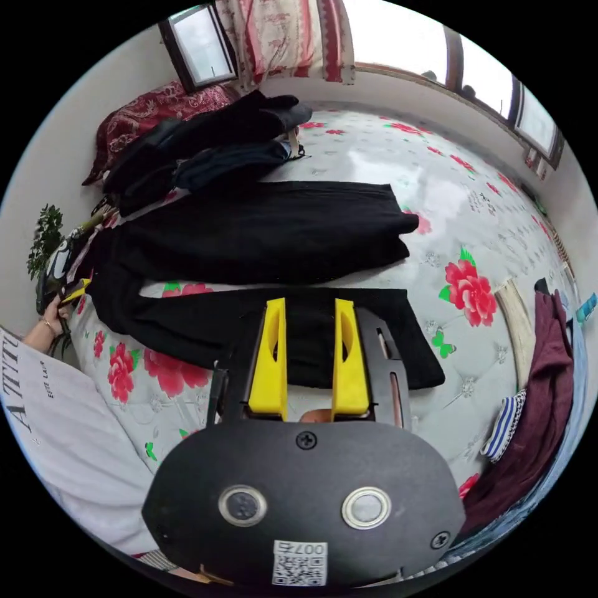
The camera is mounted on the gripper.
Going by depth from the camera, is pixel (281,450) the nearer one relative to pixel (172,379)? Return a boolean.
Answer:
true
depth of pixel (380,250)
Report lengths in inches. Roughly is fine. Leave out the unit.
Answer:
10
At what distance from the camera does pixel (436,213) appear (inches)? Roughly is fine. Leave out the unit.
Answer:
11
Is pixel (441,387) further back in the scene than pixel (197,238)? Return a boolean.
Answer:
false
is the camera less than 5.9 in away from pixel (353,373)
Return a boolean.
Answer:
true
How far off is pixel (436,213) from pixel (380,250) (inches)? Roughly is fine. Leave out the unit.
Answer:
9
How far is pixel (353,373) located from pixel (441,387) (inches)? Roughly is fine. Leave out the unit.
Answer:
9
